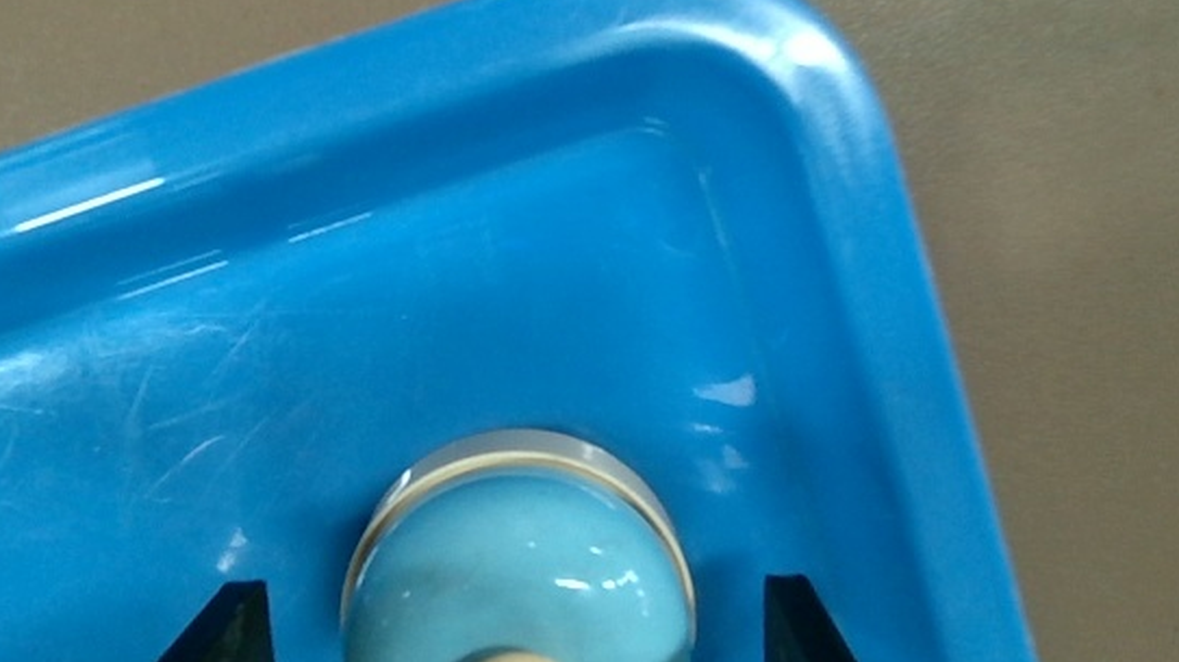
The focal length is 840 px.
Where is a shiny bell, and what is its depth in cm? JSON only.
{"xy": [520, 617], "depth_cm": 12.5}
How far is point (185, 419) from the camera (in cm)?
15.5
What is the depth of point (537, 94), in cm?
12.4
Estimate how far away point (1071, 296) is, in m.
0.16
